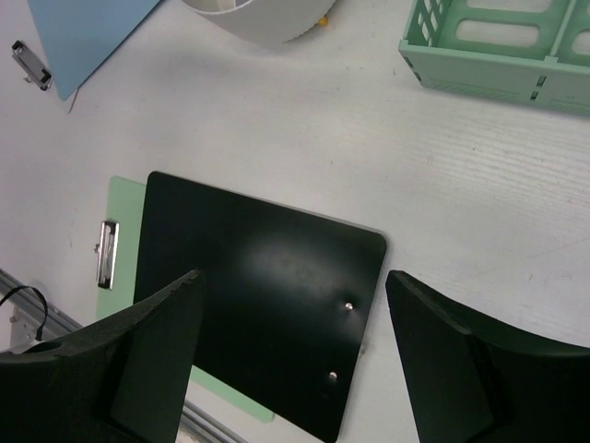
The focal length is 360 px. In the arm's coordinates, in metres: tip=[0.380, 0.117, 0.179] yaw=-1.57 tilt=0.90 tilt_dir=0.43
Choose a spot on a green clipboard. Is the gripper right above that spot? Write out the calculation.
Green clipboard: pixel (125, 193)
Where the gripper would land: (397, 240)
Offset right in the image ≈ -0.352 m
Offset up in the image ≈ 0.050 m
Image right, in the arm's axes = (cos(yaw), sin(yaw)) = (cos(-1.57), sin(-1.57)) = (0.001, -1.000)
Image up, in the arm's axes = (-sin(yaw), cos(yaw)) = (1.000, 0.001)
Move = offset right × image right + offset up × image up = -0.352 × (0.001, -1.000) + 0.050 × (1.000, 0.001) = (0.050, 0.352) m
Target = tip + move = (0.380, 0.117) + (0.050, 0.352) = (0.430, 0.469) m
Length of the move = √(0.050² + 0.352²) = 0.356 m
Lined up (within 0.02 m)? 0.356 ≥ 0.02, so no
